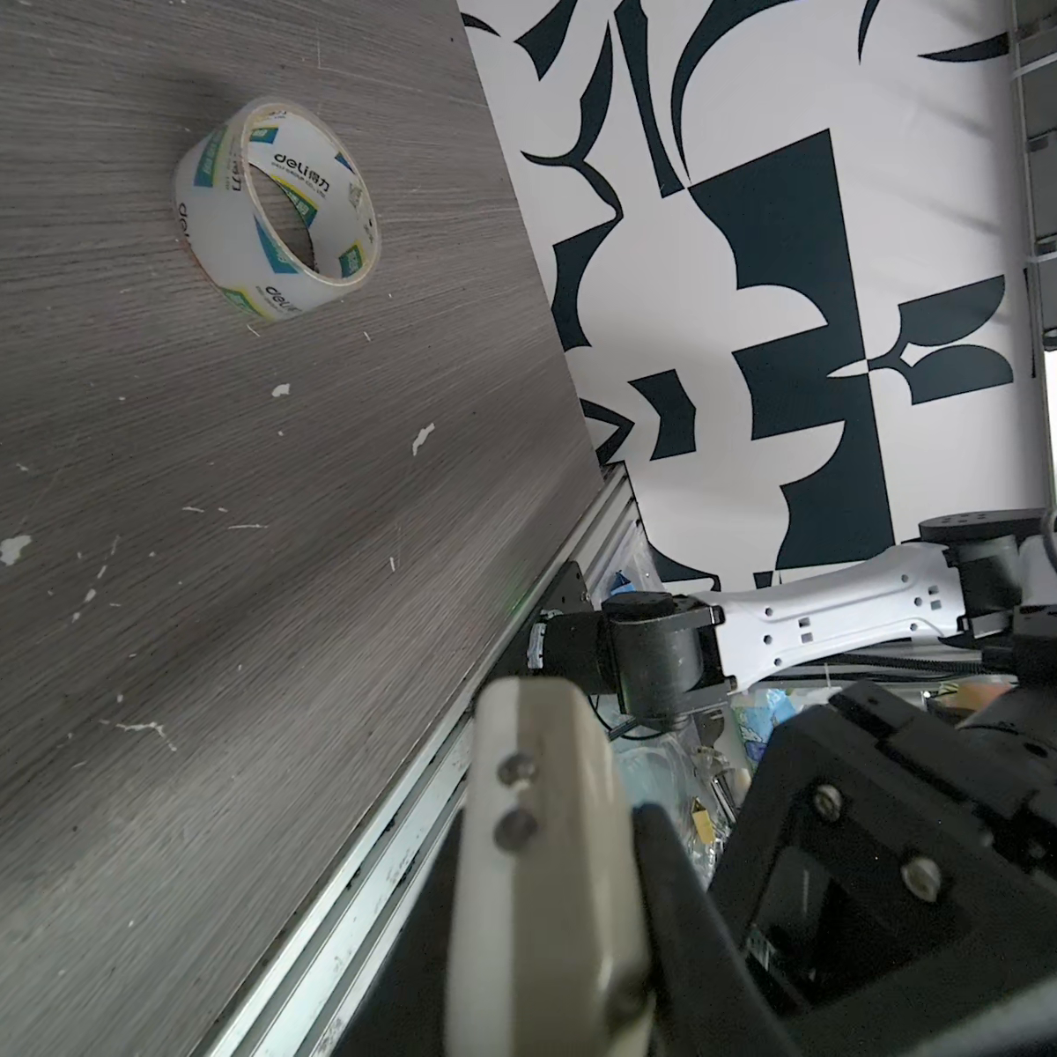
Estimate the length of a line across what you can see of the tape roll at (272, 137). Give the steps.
Actual size ≈ 9.8 cm
Edges: (200, 263), (354, 161)
Size in the image = √((354 − 200)² + (263 − 161)²) = 185 px
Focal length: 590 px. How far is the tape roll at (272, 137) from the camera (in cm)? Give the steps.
Distance = focal length × actual size ÷ size in the image = 590 × 9.8 ÷ 185 = 31.3 cm
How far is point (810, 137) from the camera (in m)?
0.556
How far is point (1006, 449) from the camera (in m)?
0.597
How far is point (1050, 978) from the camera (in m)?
0.100
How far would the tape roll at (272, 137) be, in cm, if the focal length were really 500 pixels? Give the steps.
Distance = focal length × actual size ÷ size in the image = 500 × 9.8 ÷ 185 = 26.5 cm
